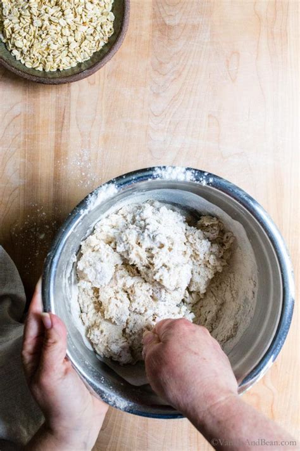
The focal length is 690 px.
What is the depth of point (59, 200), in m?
0.887
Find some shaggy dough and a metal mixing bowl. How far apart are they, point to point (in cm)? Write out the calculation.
Shaggy dough: at (145, 273), depth ≈ 78.2 cm
Metal mixing bowl: at (266, 302), depth ≈ 75.8 cm
Difference in the image plane ≈ 13.7 cm
Depth difference = 78.2 - 75.8 = 2.4 cm
Total distance = √(difference in the image plane² + depth difference²) = √(13.7² + 2.4²) = 13.9 cm
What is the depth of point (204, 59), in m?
0.898
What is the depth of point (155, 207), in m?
0.805
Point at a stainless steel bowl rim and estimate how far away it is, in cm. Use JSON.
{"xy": [260, 219], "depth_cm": 72.9}
